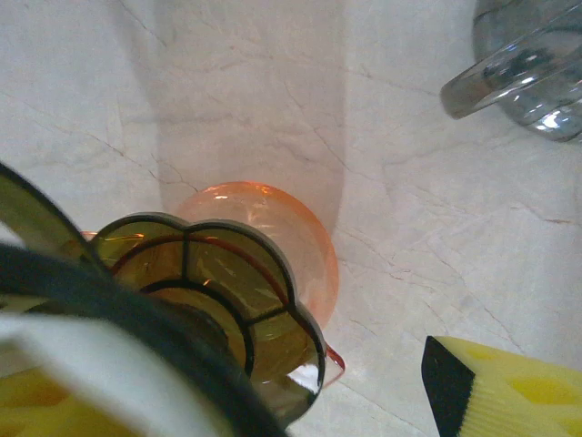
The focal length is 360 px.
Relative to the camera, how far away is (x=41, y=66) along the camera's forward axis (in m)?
0.209

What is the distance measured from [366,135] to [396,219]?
49mm

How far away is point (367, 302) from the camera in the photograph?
0.206 m

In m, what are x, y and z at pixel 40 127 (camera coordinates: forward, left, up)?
(0.215, 0.149, 0.056)

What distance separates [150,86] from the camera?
0.668 feet

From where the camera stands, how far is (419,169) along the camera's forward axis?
0.193m

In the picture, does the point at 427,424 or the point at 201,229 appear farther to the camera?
the point at 427,424

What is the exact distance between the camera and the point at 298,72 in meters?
0.193

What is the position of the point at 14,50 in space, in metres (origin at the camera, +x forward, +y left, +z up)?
(0.210, 0.162, 0.100)

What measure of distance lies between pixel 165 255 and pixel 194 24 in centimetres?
14.3

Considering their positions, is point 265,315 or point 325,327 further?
point 325,327

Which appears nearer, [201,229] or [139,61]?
[201,229]

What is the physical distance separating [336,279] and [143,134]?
0.140 m

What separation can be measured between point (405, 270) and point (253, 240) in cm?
11.8

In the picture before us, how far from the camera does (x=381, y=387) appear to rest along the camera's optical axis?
212 millimetres

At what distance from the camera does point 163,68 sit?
7.93 inches

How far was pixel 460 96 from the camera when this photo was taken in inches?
5.21

